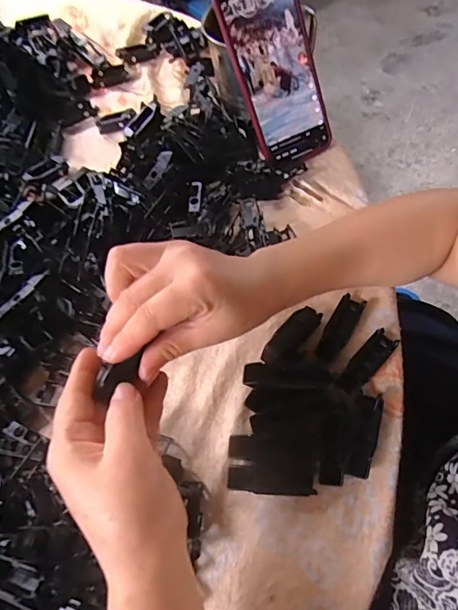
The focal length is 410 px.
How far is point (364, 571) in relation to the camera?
26.9 centimetres

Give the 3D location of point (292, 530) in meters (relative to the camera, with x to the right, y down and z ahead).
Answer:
(0.049, 0.169, 0.290)

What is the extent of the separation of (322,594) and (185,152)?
40.1 centimetres

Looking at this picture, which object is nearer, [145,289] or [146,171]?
[145,289]

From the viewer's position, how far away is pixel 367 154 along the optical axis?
136.3 cm

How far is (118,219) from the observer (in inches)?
15.89

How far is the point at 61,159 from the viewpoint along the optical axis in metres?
0.489

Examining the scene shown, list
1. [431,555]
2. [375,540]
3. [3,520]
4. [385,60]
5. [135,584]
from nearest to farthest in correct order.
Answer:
[135,584] < [431,555] < [375,540] < [3,520] < [385,60]

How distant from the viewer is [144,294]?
0.265m

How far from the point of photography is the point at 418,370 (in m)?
0.455

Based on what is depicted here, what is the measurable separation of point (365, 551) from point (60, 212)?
0.386 m

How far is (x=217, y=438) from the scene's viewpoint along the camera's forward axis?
1.090ft

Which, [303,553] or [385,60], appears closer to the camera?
[303,553]

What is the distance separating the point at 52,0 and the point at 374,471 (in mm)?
706

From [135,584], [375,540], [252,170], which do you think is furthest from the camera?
[252,170]

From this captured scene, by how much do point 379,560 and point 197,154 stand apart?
393 millimetres

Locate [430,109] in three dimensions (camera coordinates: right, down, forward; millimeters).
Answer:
(709, -676, 1397)

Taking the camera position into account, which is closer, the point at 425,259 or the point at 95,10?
the point at 425,259

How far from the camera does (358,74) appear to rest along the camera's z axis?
1.455 meters

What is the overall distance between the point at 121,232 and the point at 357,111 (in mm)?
1317

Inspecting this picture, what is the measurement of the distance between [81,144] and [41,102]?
0.216 feet

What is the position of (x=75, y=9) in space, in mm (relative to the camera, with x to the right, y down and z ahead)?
(-193, -386, 617)

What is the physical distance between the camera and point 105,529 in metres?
0.209
